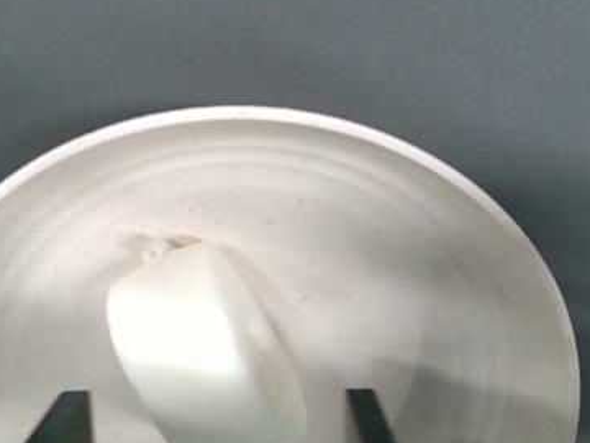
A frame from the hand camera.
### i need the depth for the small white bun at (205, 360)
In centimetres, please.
The small white bun at (205, 360) sits about 16.5 cm away.

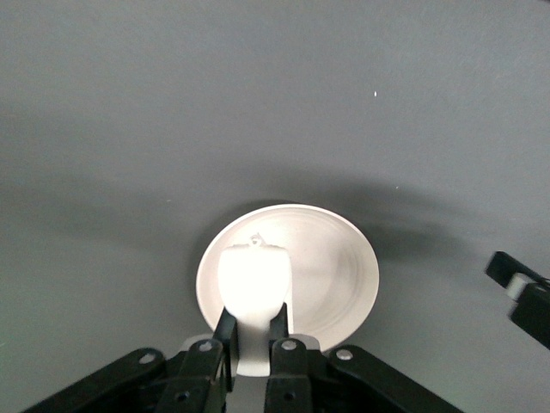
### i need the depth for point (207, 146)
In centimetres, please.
Point (207, 146) sits about 33.4 cm away.

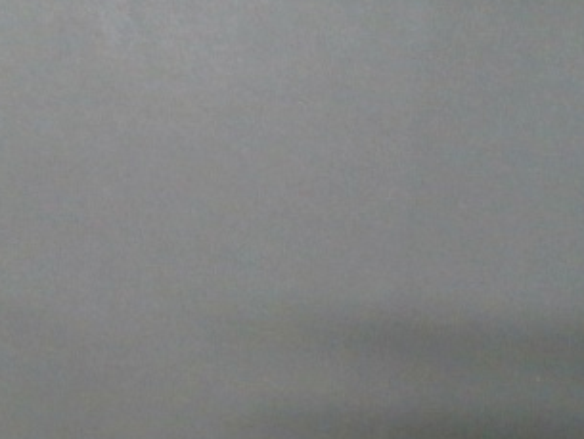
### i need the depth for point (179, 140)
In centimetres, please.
Point (179, 140) sits about 53.0 cm away.

